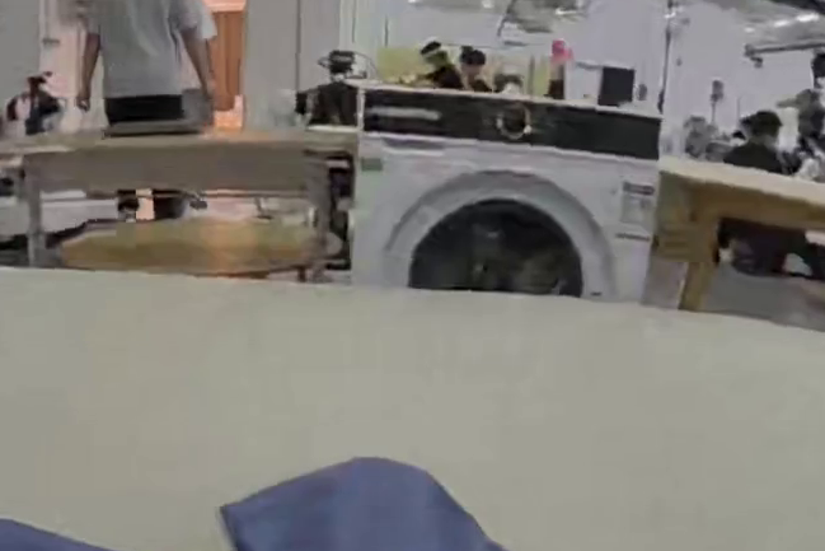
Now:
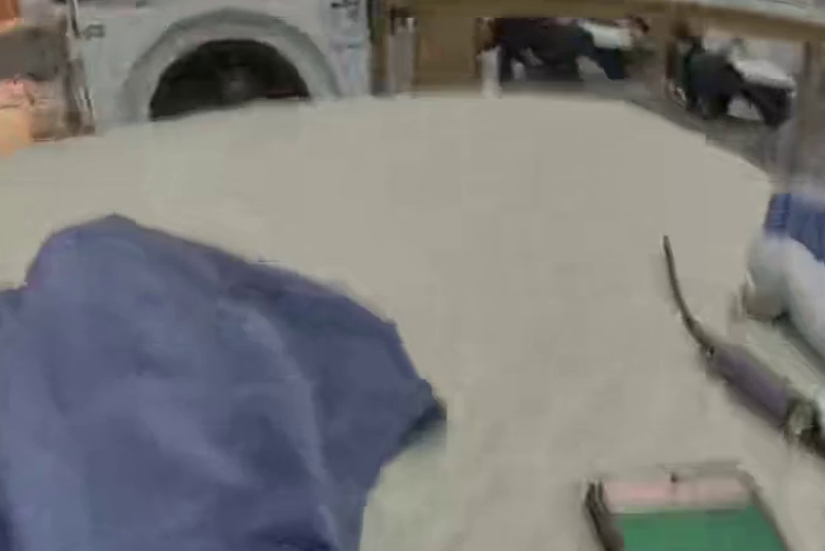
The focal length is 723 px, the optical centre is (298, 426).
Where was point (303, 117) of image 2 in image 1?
[618, 327]
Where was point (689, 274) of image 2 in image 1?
out of view
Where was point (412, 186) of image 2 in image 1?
[789, 463]
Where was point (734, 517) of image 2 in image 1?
out of view
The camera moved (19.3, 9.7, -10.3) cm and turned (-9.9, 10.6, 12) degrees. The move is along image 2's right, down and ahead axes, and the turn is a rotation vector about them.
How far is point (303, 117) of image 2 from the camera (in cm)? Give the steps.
Match in image 1: (618, 327)
Lens distortion: too large to triangulate
Estimated depth: about 100.5 cm
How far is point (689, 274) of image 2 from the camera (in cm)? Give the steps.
Match in image 1: out of view, so can't triangulate
Estimated depth: about 50.4 cm
